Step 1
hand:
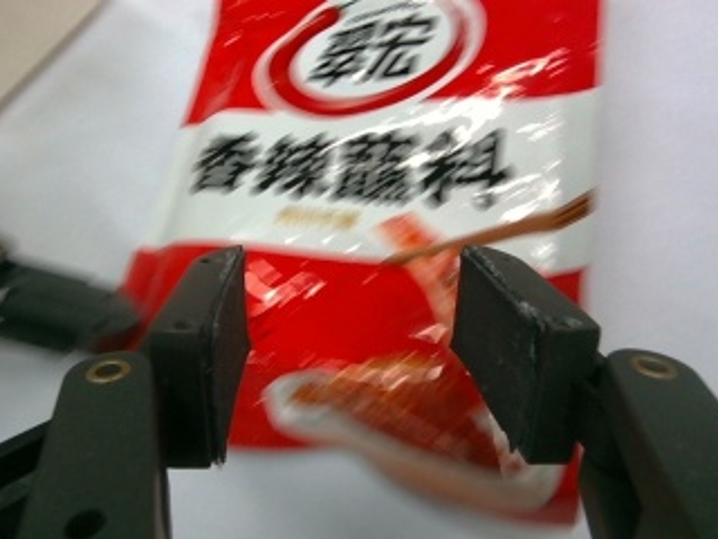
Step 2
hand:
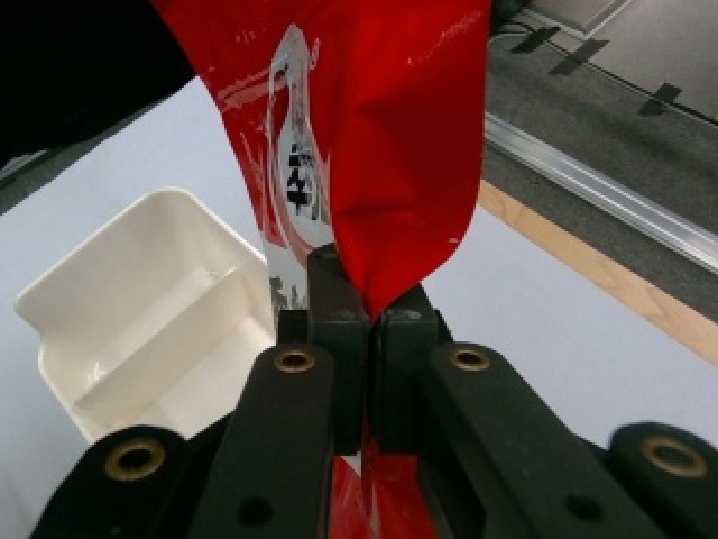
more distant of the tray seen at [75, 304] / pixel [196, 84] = pixel [196, 84]
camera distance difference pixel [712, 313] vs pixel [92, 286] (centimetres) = 76.1
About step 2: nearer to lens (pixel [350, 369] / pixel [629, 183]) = pixel [350, 369]
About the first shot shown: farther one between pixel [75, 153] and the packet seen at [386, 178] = pixel [75, 153]
